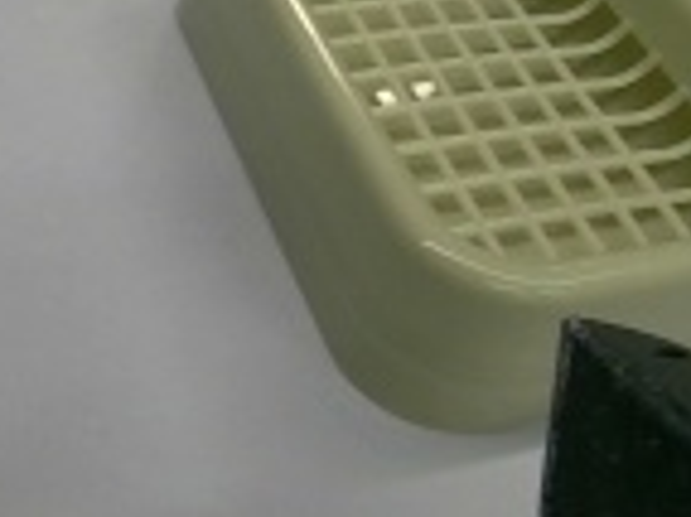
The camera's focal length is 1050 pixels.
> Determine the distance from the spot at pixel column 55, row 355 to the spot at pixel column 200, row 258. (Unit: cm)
3.3
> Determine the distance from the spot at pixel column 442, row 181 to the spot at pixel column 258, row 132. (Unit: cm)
3.4
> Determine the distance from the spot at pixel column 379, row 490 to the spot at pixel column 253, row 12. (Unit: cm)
8.7
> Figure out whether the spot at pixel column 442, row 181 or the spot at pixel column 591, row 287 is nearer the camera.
spot at pixel column 591, row 287
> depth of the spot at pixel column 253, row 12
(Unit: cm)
19.1
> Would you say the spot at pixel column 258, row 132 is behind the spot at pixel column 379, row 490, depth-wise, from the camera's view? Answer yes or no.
Yes
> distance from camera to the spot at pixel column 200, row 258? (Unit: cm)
18.4
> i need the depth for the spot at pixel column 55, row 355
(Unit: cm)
16.4
